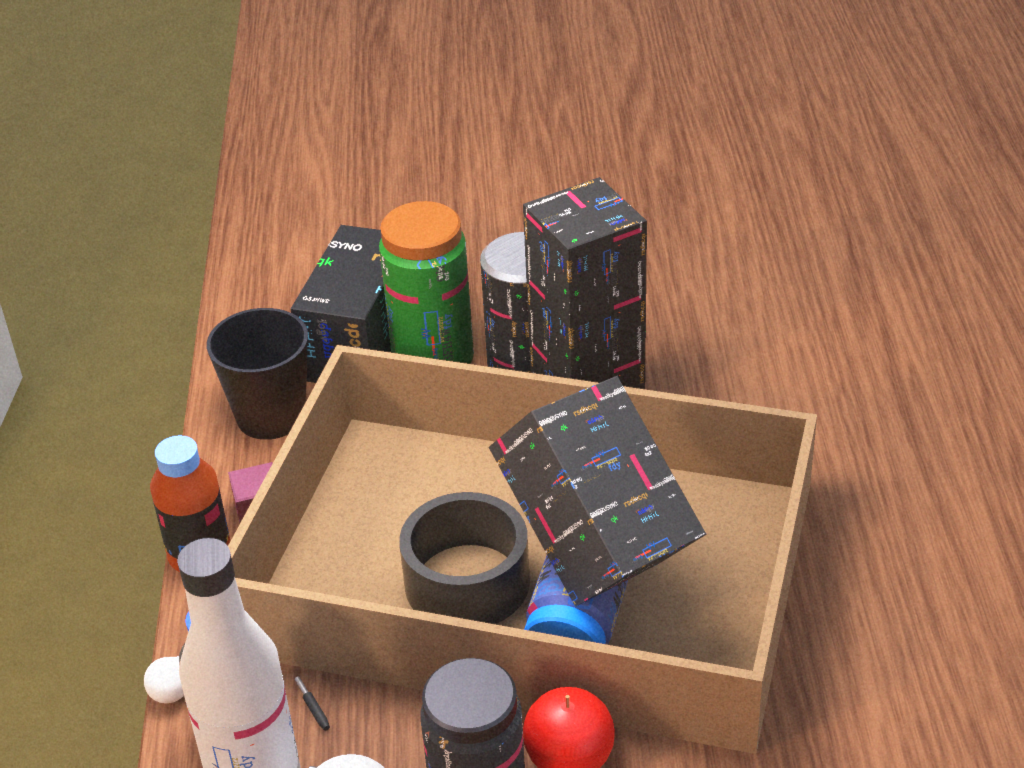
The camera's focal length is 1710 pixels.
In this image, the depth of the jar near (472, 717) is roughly 1.1 metres.
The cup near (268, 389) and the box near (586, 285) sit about 0.3 metres from each other.
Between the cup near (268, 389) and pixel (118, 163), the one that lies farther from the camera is pixel (118, 163).
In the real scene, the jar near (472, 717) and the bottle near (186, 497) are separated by 0.3 metres, point to point.
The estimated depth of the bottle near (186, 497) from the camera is 1.2 metres.
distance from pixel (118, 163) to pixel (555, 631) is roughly 2.2 metres
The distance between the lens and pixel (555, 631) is 1.2 metres.
